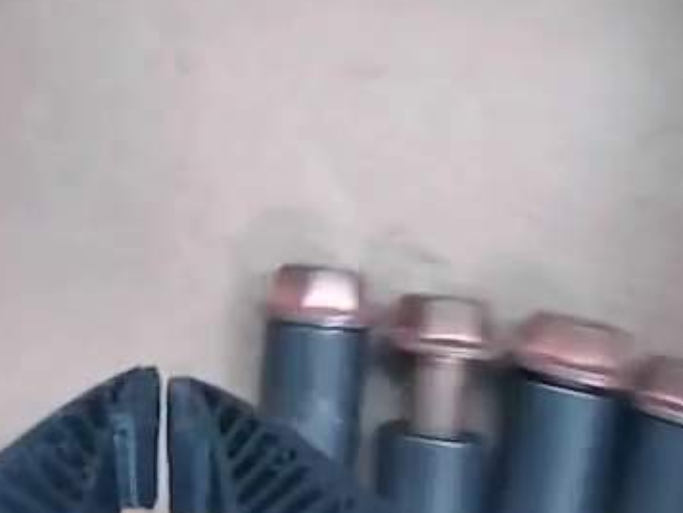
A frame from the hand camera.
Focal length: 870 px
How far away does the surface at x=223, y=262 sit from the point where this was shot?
17.4 cm
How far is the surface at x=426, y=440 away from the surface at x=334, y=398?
1.8 cm
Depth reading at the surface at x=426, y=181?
17.2 cm
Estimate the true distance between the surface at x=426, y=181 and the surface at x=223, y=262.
4.3 cm
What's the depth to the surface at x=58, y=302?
17.5 cm
